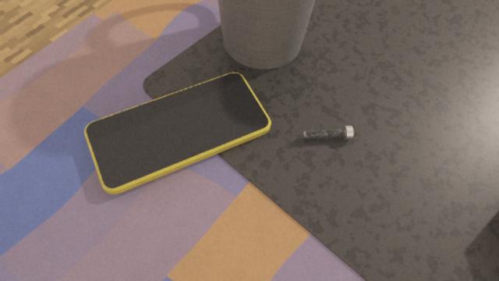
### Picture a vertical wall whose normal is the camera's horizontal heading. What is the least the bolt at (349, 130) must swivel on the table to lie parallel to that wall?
4 deg

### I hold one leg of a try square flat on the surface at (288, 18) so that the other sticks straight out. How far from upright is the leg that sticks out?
87 deg

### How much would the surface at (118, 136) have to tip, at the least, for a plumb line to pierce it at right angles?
0 deg

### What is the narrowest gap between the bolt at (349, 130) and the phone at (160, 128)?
1.1 inches

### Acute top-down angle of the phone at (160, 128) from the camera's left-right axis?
26 deg

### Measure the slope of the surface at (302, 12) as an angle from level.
86 deg

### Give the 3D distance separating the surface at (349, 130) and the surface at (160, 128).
6.1 inches

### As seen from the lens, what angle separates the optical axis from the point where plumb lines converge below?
31 deg

